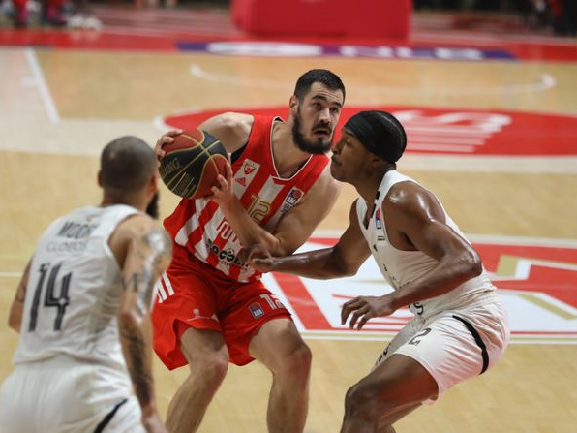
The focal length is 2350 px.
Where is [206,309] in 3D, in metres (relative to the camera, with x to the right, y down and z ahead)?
(-0.42, 0.47, 11.97)

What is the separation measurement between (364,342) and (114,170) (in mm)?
6600

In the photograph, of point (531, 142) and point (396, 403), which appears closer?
point (396, 403)

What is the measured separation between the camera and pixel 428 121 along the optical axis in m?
29.7

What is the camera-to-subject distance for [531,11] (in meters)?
52.4

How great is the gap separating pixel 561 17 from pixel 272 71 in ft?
45.0

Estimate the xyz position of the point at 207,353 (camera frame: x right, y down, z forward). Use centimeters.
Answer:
(-39, 66, 1144)

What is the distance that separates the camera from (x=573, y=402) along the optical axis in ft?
44.0

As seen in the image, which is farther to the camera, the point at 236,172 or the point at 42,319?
the point at 236,172

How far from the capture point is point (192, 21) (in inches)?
1937

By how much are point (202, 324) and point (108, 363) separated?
3.23 m

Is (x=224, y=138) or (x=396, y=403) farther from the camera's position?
(x=224, y=138)

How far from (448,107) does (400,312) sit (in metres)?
15.4

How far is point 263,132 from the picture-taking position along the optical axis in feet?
41.1

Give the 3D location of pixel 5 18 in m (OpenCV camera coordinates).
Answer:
(-5.26, -3.67, 43.67)

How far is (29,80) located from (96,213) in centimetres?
2388

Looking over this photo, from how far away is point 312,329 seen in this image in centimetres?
1553

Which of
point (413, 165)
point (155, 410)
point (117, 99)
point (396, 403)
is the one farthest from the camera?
point (117, 99)

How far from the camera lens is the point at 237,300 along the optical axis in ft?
40.0

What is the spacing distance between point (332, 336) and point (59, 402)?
709 cm

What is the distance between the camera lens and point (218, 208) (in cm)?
1240

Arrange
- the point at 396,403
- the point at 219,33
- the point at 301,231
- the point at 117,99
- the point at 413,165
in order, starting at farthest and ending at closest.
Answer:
1. the point at 219,33
2. the point at 117,99
3. the point at 413,165
4. the point at 301,231
5. the point at 396,403

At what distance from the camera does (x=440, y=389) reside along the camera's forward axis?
34.4 feet
